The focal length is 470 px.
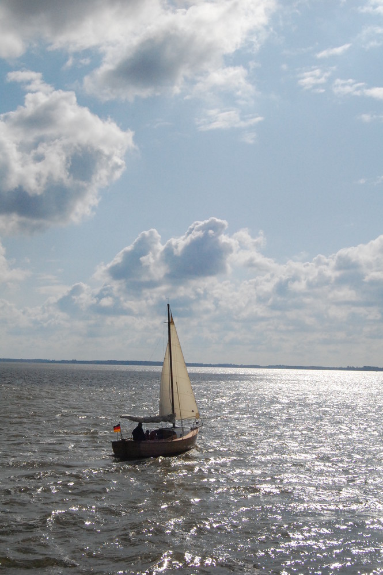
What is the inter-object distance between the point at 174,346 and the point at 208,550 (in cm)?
2410

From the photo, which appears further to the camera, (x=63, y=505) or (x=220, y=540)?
(x=63, y=505)

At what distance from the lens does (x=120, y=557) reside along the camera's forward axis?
57.5 feet

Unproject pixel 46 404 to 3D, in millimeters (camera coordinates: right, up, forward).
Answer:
(-21171, -17165, 69000)

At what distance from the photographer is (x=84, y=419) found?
54969 mm

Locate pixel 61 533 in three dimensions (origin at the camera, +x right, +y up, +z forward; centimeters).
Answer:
(-543, -1029, 1964)

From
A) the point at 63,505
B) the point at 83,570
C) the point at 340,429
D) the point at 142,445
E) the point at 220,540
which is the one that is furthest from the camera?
the point at 340,429

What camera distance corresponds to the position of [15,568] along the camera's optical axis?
16375 mm

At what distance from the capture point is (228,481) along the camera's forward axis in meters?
28.9

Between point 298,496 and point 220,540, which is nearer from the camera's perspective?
point 220,540

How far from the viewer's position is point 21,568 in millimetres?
16328

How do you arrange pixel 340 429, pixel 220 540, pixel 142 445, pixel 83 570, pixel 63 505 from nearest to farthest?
1. pixel 83 570
2. pixel 220 540
3. pixel 63 505
4. pixel 142 445
5. pixel 340 429

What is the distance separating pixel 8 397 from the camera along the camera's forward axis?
7594 cm

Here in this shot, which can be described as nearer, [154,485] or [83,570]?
[83,570]

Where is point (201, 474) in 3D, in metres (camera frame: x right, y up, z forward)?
(0.64, -12.19, 30.64)

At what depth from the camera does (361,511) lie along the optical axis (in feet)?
78.6

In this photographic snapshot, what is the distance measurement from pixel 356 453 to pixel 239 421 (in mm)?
21209

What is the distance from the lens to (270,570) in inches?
672

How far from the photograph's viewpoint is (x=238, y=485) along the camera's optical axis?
28078 mm

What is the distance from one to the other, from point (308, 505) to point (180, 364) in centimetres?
1931

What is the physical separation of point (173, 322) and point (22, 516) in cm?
2292

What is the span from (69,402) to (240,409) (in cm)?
2724

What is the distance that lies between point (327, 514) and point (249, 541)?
5.86 metres
